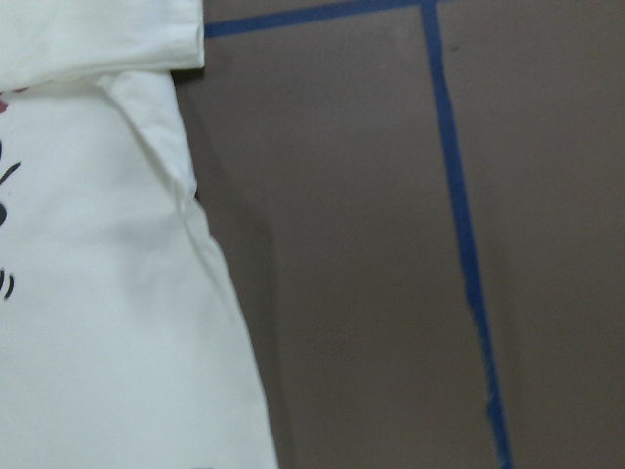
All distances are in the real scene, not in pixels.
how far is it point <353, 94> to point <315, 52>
3.7 cm
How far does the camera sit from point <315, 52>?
29.1 cm
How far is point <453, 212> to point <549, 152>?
6.8 cm
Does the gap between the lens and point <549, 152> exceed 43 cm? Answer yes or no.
no
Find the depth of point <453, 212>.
27.4 cm
